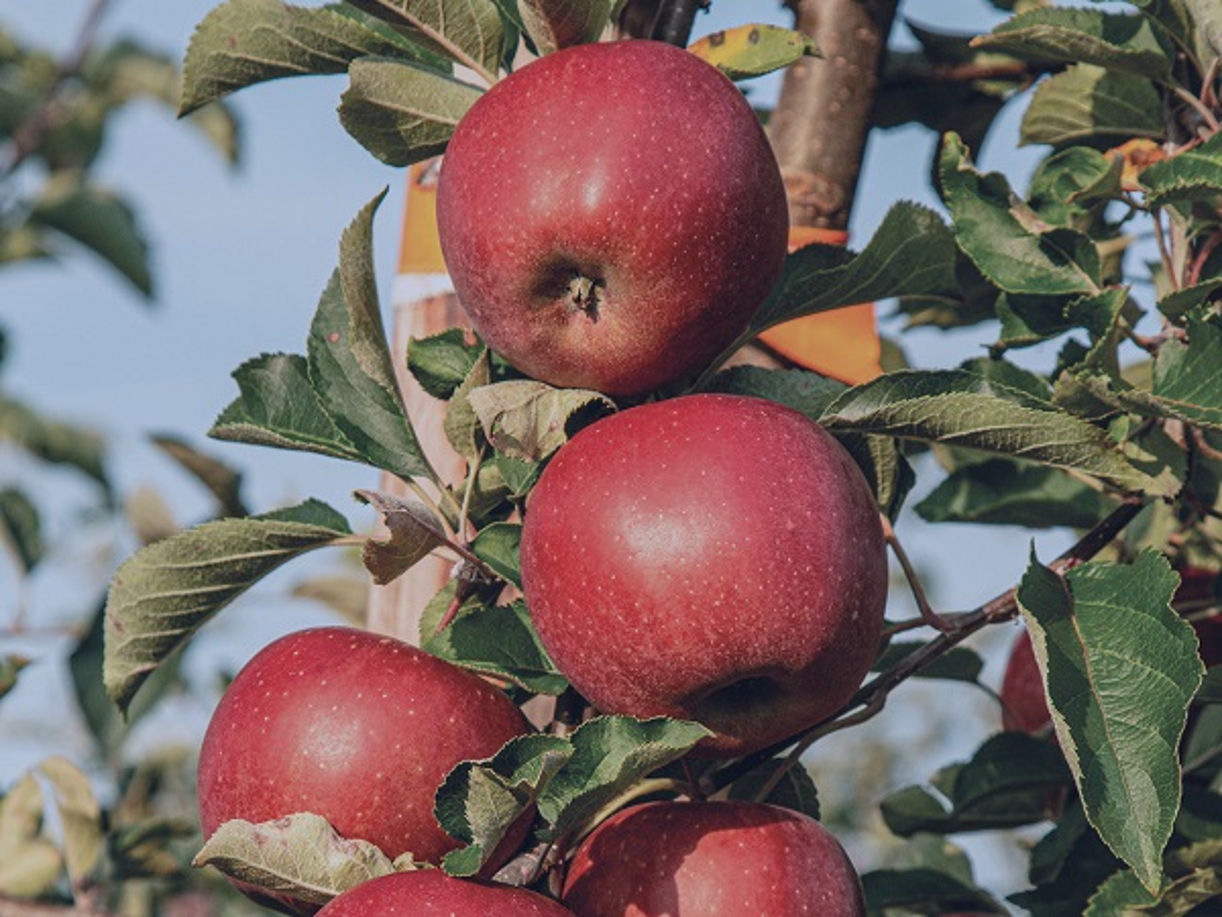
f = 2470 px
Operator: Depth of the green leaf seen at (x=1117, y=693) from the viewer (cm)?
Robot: Around 54.1 centimetres.
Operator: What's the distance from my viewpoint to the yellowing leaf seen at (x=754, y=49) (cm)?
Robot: Around 59.1 centimetres.
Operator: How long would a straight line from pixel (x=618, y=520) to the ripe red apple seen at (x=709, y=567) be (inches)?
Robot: Around 0.9 inches.
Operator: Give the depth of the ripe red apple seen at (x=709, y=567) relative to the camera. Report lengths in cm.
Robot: Around 50.7 centimetres.
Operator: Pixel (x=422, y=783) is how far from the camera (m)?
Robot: Around 0.536 metres.
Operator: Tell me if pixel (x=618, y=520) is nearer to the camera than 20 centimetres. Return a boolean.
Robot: False
